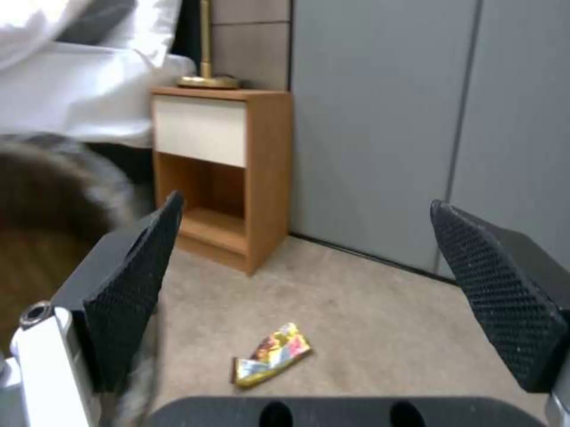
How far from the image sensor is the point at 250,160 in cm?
84.8

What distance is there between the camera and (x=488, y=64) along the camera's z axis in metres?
0.79

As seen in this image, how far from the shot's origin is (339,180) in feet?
3.47

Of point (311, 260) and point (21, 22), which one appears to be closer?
point (21, 22)

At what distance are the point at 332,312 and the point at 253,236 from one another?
0.989 ft

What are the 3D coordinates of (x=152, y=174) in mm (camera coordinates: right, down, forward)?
(-490, -114, 1069)

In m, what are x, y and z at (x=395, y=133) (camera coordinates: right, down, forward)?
(0.358, -0.201, 0.938)

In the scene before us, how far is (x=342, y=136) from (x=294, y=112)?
0.19 m

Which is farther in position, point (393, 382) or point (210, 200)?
point (210, 200)

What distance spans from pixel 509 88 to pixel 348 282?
60.7 cm

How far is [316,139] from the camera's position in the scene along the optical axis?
1062 millimetres

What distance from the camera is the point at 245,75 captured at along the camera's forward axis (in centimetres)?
111.8

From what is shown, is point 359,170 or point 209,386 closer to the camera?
point 209,386

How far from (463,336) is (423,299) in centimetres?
14.5

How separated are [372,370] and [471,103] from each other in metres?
0.64

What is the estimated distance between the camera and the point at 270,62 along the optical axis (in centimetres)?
106.2

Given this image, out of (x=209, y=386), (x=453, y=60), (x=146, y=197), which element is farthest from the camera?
(x=146, y=197)

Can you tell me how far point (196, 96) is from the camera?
2.790 feet

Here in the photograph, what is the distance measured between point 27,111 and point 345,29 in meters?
0.89

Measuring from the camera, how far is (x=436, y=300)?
0.88 meters

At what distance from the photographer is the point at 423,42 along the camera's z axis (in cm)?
84.8

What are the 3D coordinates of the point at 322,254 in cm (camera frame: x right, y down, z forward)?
(13.8, 10.8, 108.3)

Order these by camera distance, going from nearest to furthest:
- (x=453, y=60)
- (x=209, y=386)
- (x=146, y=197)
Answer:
1. (x=209, y=386)
2. (x=453, y=60)
3. (x=146, y=197)
